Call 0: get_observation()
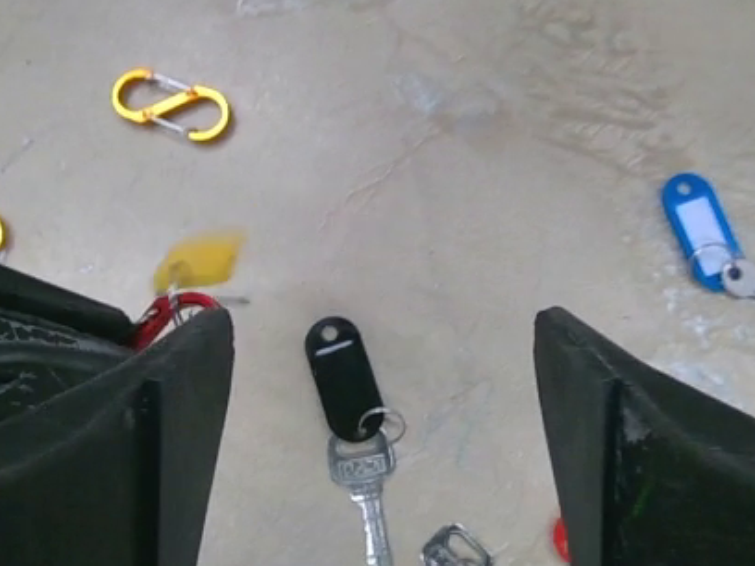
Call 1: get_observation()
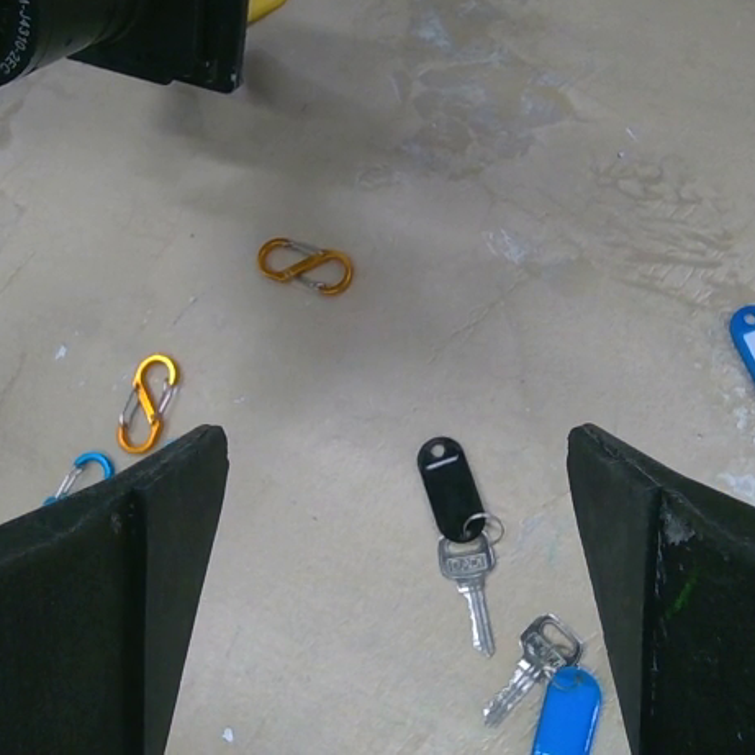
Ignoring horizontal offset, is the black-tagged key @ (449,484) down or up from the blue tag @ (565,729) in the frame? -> Up
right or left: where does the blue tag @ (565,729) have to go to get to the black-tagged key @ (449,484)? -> Left
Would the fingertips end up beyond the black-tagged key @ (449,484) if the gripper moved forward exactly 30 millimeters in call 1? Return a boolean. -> False
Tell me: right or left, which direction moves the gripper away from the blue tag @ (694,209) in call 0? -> Left
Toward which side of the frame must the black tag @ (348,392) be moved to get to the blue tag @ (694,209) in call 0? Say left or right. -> Right
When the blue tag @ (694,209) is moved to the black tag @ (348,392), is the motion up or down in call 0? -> Down
